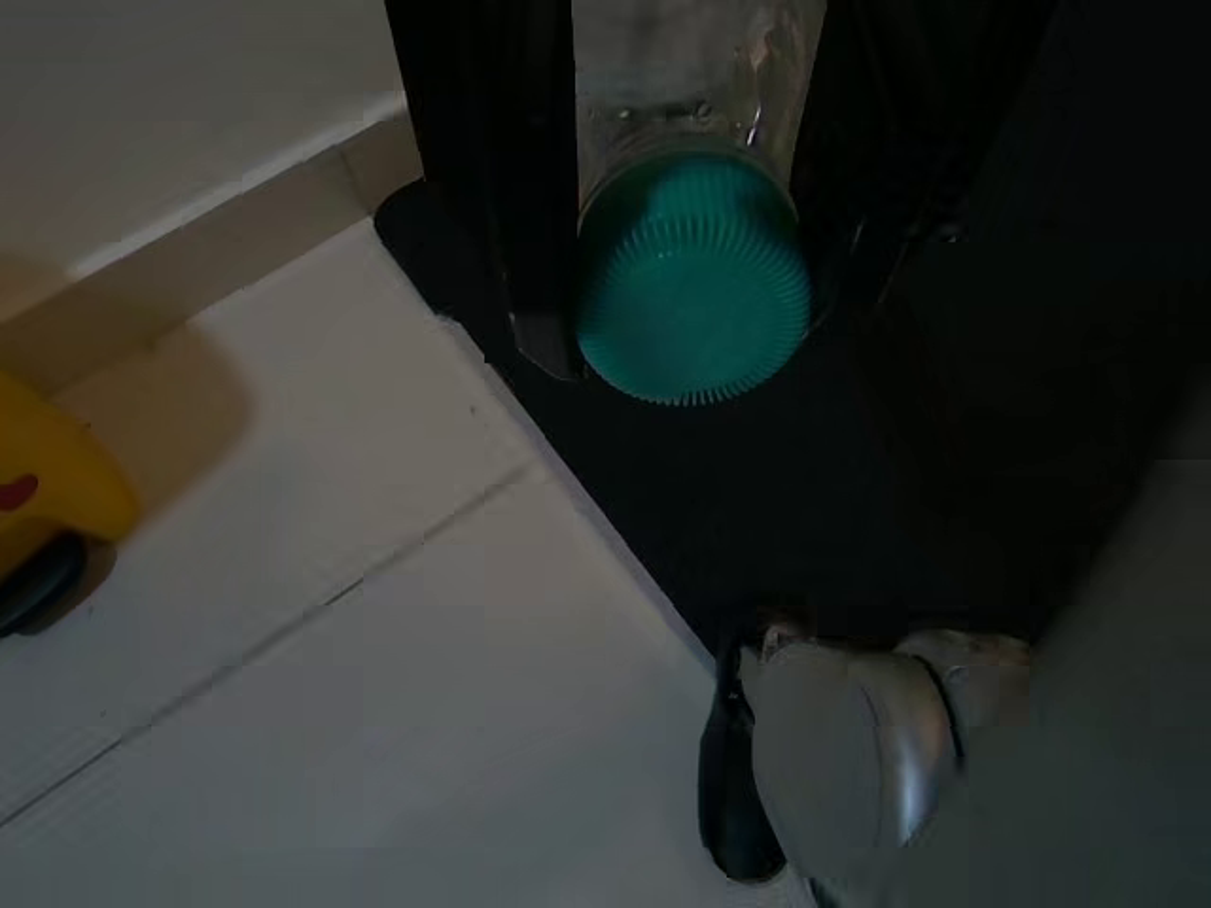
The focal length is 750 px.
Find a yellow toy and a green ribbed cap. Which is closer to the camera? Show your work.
Yellow toy: at (65, 492), depth ≈ 54.2 cm
Green ribbed cap: at (695, 292), depth ≈ 8.3 cm
Comparison: 8.3 < 54.2
Closer to the camera: green ribbed cap
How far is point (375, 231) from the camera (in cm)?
72.0
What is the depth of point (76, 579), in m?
0.56
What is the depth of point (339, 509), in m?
0.60
